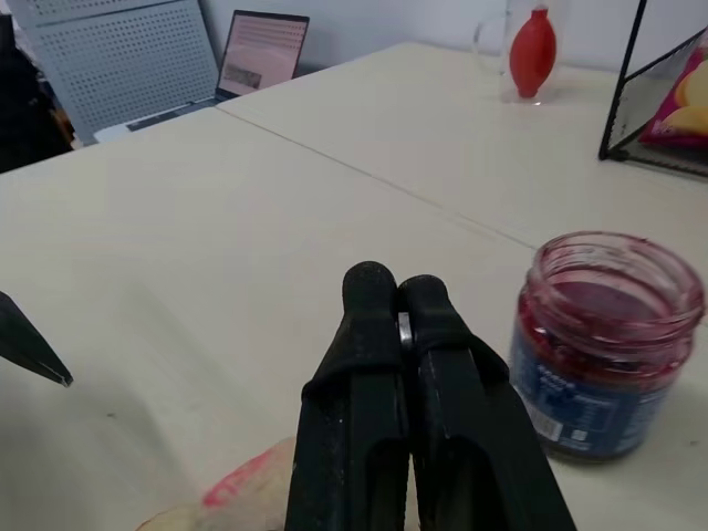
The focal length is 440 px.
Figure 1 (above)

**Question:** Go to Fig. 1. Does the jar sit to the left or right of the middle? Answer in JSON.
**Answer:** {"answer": "right"}

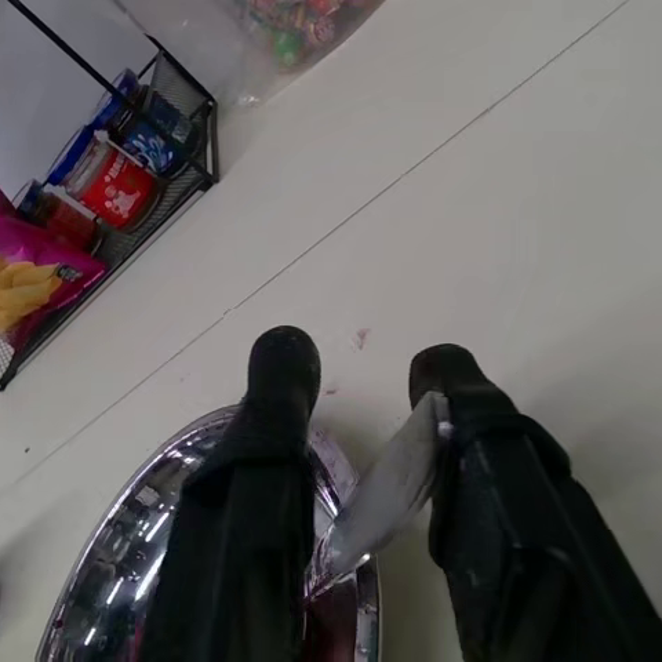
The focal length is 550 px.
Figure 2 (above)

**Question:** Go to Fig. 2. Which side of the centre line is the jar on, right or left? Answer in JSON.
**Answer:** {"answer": "left"}

